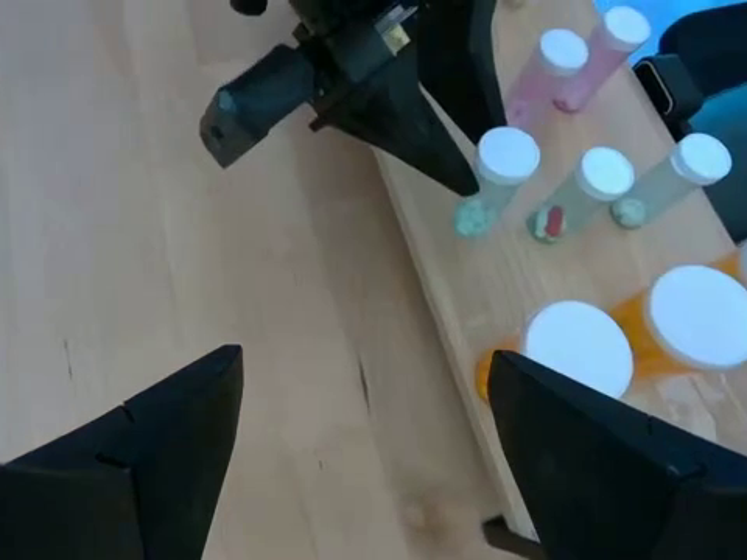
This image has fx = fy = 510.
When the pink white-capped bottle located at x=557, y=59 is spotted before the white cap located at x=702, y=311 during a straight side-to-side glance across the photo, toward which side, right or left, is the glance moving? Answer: right
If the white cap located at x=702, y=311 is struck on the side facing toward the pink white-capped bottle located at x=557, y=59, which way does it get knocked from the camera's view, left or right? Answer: right
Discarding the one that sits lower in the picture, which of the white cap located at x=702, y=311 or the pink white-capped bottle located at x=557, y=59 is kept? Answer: the pink white-capped bottle
